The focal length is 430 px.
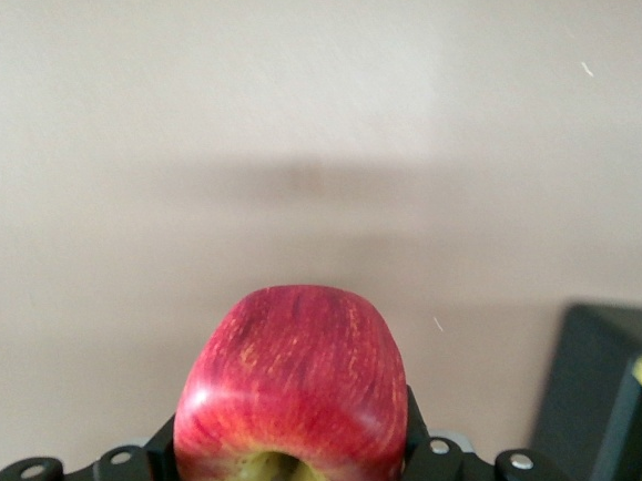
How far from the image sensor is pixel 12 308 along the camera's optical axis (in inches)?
14.16

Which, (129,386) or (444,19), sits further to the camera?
(129,386)

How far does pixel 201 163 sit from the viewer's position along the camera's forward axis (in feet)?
1.056

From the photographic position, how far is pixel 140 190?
0.328 meters

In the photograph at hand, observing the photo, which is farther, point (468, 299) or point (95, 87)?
point (468, 299)

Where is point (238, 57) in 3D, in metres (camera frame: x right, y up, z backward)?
(-0.057, 0.128, -0.301)

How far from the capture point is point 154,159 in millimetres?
322

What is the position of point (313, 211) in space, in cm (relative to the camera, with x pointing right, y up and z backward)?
(-0.6, 2.2, -33.0)

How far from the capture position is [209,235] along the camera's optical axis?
1.105 feet

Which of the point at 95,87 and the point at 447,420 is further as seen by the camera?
the point at 447,420

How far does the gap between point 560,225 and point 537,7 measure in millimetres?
157

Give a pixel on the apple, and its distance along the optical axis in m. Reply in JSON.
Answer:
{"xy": [291, 399], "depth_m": 0.097}

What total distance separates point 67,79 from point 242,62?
0.127 meters

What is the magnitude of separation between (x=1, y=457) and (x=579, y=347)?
0.510 metres

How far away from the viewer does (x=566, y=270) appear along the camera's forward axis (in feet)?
1.108

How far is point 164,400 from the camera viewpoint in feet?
1.245

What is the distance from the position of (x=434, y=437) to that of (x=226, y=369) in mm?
62

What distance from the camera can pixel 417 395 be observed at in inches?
14.64
